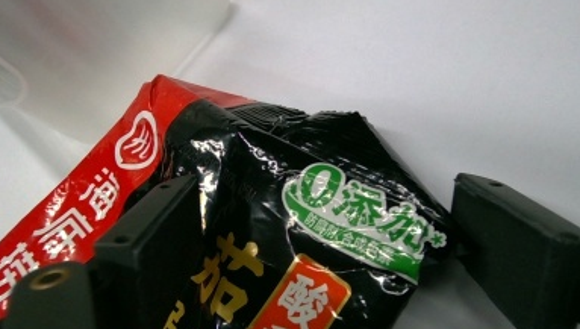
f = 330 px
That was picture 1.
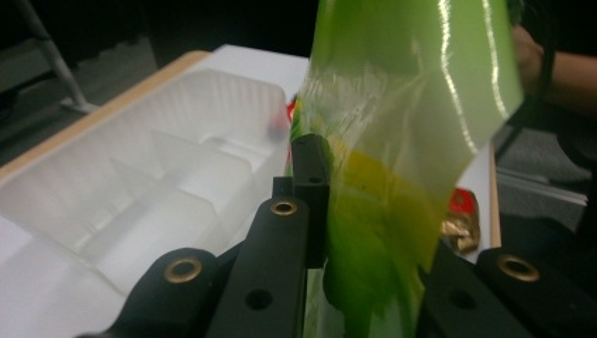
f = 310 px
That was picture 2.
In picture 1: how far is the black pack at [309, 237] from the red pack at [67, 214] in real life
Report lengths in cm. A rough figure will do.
Straight line: 10 centimeters.

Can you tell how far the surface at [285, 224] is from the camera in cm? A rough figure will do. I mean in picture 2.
7 centimeters or so.

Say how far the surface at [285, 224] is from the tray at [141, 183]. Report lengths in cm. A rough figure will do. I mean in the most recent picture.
approx 27 centimeters

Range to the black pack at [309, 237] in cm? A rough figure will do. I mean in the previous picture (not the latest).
I'd estimate 8 centimeters.

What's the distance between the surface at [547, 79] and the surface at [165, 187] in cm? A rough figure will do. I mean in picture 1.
My estimate is 13 centimeters.

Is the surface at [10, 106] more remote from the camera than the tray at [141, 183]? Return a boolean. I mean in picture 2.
True

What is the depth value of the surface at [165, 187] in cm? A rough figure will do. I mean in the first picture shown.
Around 8 centimeters.

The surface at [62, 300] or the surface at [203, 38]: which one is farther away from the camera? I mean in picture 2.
The surface at [203, 38], I'd say.

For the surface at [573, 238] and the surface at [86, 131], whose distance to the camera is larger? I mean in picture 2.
the surface at [573, 238]

